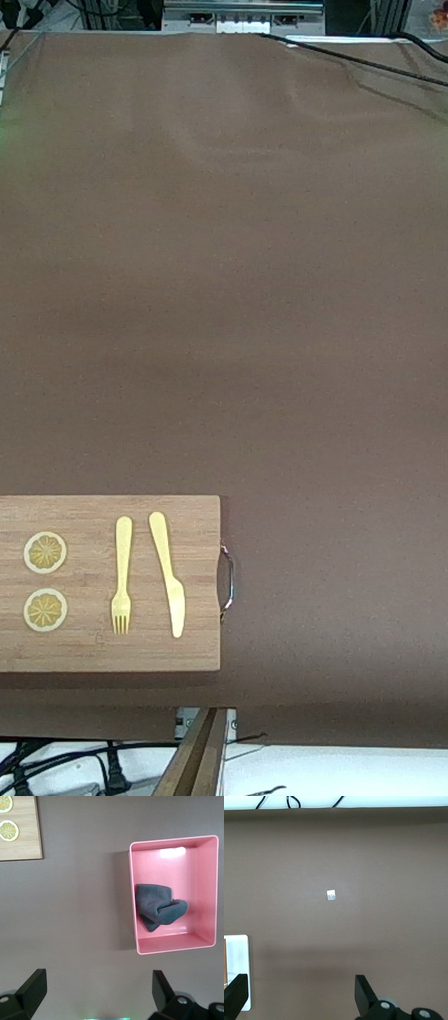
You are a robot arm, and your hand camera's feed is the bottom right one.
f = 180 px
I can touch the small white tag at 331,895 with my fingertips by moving 6.8 centimetres right, 7.3 centimetres up and 41.8 centimetres forward.
